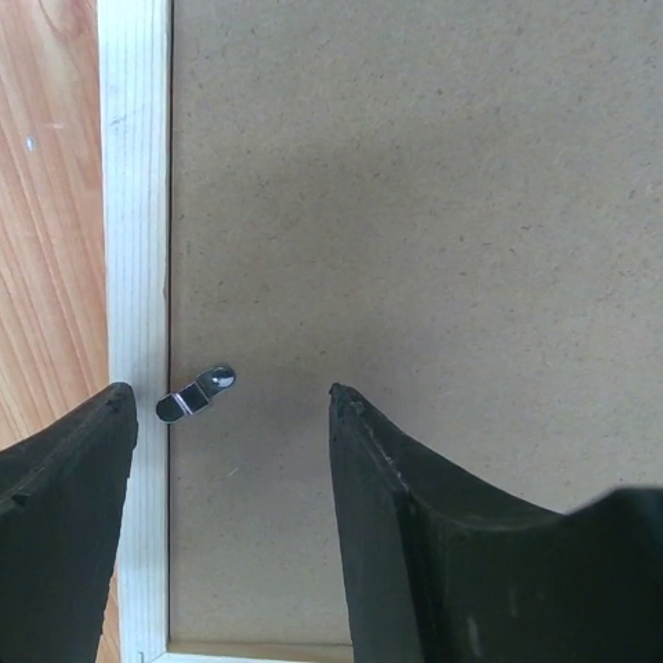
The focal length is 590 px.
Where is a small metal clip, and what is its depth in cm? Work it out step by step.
Pixel: (180, 404)
Opposite edges: (159, 418), (233, 371)
Size in pixels = √((233 - 159)² + (418 - 371)²) = 88 px
Actual size ≈ 2.4 cm
Depth = focal length · actual size / size in pixels = 590 · 2.4 / 88 = 16.1 cm
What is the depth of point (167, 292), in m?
0.157
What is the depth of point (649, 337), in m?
0.165
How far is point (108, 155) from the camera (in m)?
0.145
